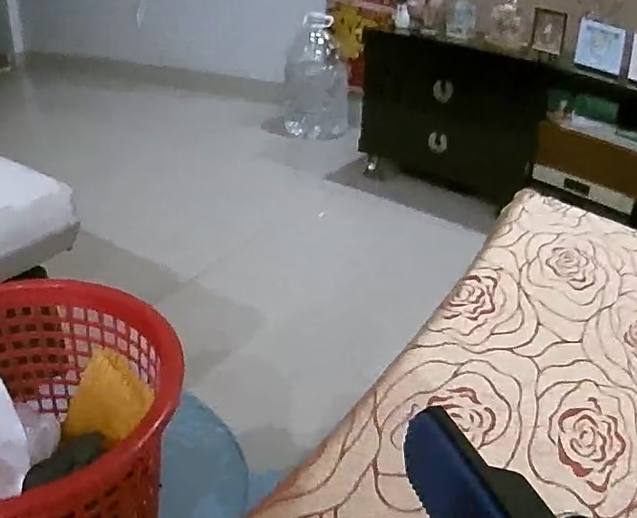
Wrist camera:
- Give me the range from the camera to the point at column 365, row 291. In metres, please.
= 1.18
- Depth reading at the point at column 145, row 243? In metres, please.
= 1.31
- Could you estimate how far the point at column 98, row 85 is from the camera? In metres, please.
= 2.59
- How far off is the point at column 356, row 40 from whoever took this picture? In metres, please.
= 1.95
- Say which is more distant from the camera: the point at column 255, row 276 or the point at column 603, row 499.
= point at column 255, row 276
